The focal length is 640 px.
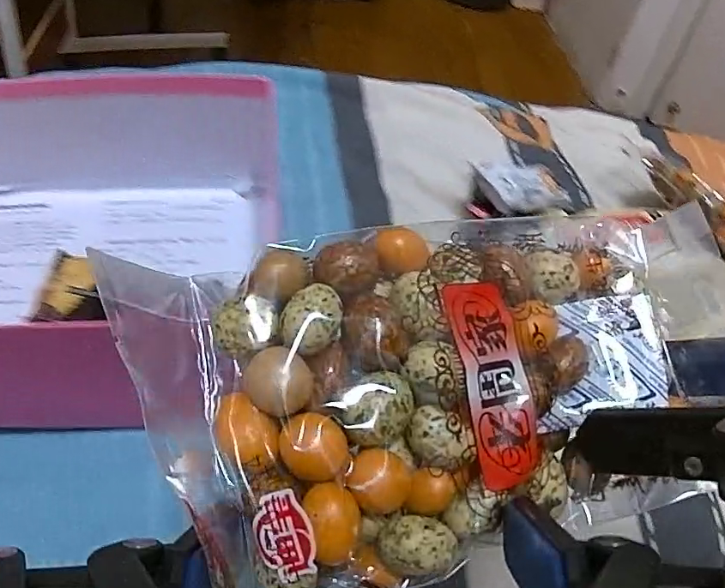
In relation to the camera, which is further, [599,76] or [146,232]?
[599,76]

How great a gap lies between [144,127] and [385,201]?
193mm

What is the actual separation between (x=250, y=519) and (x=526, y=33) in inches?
68.25

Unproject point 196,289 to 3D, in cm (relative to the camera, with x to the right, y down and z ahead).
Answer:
(-4.4, -0.2, 16.6)

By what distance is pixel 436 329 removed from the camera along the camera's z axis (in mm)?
168

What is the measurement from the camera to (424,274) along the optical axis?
0.18m

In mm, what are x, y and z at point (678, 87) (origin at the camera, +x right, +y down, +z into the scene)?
(751, -516, 1357)

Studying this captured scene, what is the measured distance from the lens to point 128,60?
130.3 cm

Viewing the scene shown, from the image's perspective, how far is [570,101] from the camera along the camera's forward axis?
1449 mm

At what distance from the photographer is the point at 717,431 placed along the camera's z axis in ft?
0.43

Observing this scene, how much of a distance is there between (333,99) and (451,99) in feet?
0.37

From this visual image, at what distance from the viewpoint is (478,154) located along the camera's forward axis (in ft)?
1.80

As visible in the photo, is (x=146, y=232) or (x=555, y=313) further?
(x=146, y=232)

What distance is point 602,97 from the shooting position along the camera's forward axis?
4.676 feet

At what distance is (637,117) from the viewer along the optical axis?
1.44 metres

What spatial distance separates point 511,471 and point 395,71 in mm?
1355

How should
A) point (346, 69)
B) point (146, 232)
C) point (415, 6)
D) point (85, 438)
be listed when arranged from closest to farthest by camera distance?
point (85, 438) → point (146, 232) → point (346, 69) → point (415, 6)
